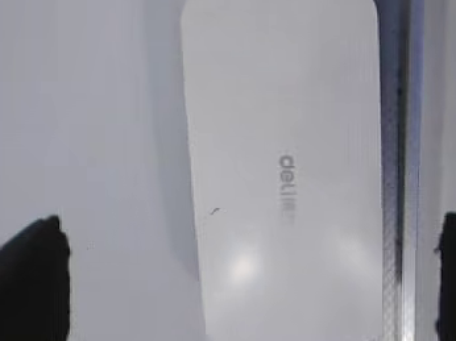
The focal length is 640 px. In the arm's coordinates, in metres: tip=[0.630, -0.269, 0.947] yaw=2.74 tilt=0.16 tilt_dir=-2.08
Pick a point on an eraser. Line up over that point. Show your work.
Eraser: pixel (282, 165)
Where the gripper would land: (241, 119)
Error right in the image ≈ 0.013 m
Error up in the image ≈ -0.016 m
Image right, in the arm's axes = (cos(yaw), sin(yaw)) = (cos(2.74), sin(2.74)) = (-0.920, 0.391)
Image up, in the arm's axes = (-sin(yaw), cos(yaw)) = (-0.391, -0.920)
Move = error right × image right + error up × image up = 0.013 × (-0.920, 0.391) + (-0.016) × (-0.391, -0.920) = (-0.006, 0.020) m
Goal = tip + move = (0.630, -0.269) + (-0.006, 0.020) = (0.624, -0.249) m
Length of the move = √((-0.006)² + 0.020²) = 0.021 m
Lined up before the move (within 0.02 m)? 0.021 ≥ 0.02, so no
